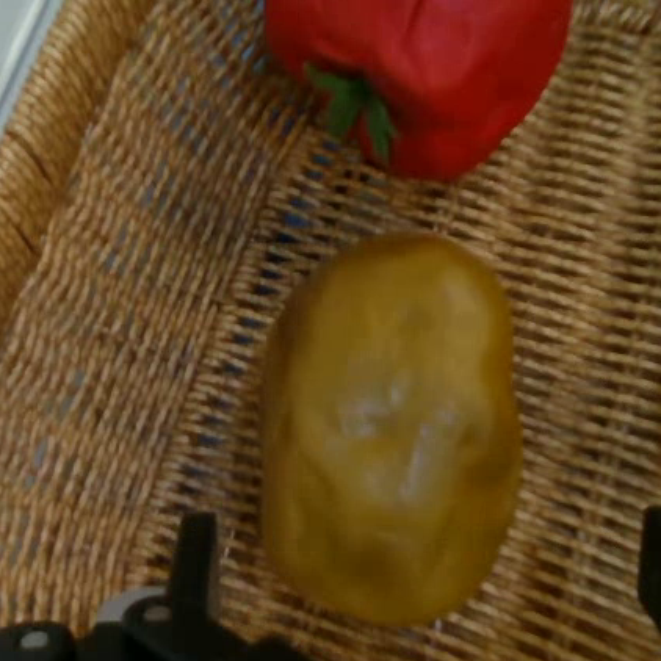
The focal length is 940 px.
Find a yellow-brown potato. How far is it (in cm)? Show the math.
Location: (392, 434)
Endpoints: (391, 235), (391, 622)
Apparent size = 622 − 235 = 387 px
Physical size ≈ 8.9 cm
Depth = focal length × physical size ÷ apparent size = 940 × 8.9 ÷ 387 = 21.6 cm
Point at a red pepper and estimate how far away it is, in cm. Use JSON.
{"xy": [429, 82], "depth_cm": 22.7}
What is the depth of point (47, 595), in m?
0.24
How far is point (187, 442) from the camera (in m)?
0.27
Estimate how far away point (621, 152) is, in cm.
27.2
